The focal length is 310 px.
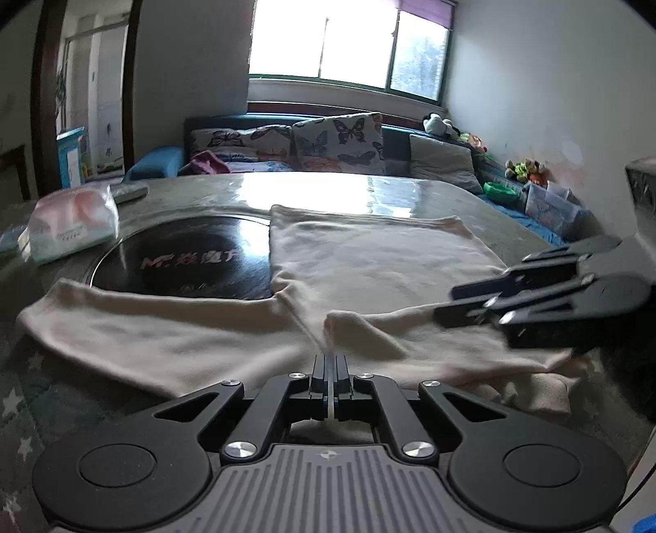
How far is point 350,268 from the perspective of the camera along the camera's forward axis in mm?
296

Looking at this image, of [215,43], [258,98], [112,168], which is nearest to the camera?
[215,43]

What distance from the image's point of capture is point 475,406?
7.9cm

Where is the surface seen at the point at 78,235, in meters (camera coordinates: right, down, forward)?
(-0.275, -0.057, 0.245)

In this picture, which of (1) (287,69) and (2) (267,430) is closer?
(2) (267,430)

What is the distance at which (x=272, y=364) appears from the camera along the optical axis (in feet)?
0.590

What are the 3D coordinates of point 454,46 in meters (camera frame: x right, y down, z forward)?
(1.322, -2.562, 2.270)

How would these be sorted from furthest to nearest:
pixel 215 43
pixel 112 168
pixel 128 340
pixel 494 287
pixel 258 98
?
pixel 112 168 → pixel 258 98 → pixel 215 43 → pixel 494 287 → pixel 128 340

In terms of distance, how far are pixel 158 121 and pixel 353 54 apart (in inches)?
74.10

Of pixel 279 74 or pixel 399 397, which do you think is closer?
pixel 399 397

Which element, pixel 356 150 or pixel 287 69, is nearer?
pixel 356 150

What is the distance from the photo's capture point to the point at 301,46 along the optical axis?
2073 mm

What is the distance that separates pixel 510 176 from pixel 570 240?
736 mm

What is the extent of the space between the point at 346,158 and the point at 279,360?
6.114 ft

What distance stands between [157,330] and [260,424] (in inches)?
6.20

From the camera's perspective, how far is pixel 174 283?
0.248 meters

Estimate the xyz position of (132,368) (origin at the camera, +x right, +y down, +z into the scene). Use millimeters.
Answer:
(-125, 51, 159)

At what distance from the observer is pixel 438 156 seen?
2053mm

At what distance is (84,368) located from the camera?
0.493ft

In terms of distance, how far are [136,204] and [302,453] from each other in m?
0.474

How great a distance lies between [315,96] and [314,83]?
0.426 feet

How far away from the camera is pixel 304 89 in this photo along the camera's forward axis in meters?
2.217

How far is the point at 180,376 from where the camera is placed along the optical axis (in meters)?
0.163
